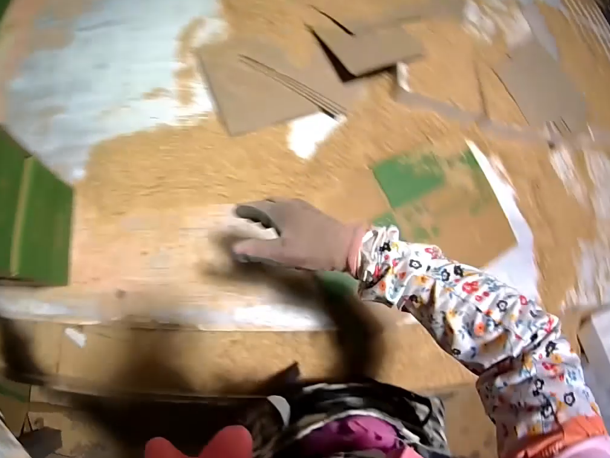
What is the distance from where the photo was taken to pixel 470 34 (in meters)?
0.794

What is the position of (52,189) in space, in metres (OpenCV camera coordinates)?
(-0.417, -0.074, 0.518)

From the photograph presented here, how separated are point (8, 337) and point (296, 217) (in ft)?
2.519

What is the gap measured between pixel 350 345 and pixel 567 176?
2.466 ft

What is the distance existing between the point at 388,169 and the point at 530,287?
410 mm

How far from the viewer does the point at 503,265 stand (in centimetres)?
70.1

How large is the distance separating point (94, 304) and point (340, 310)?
17.44 inches

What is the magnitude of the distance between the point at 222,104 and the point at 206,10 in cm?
30.1

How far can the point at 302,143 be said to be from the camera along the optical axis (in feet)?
2.280

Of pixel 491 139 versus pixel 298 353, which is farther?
pixel 491 139

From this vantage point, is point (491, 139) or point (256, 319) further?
point (491, 139)

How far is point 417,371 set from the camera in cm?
66.6

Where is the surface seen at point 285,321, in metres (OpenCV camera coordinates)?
(-0.031, 0.158, 0.627)

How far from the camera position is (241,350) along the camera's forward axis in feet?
2.221

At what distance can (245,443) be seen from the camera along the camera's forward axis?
281 millimetres

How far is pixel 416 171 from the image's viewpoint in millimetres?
714

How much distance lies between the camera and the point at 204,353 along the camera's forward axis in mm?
672

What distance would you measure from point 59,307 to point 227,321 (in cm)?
32.1

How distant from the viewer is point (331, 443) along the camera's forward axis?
0.872 feet

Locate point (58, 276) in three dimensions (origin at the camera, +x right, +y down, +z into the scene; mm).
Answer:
(-423, 79, 539)
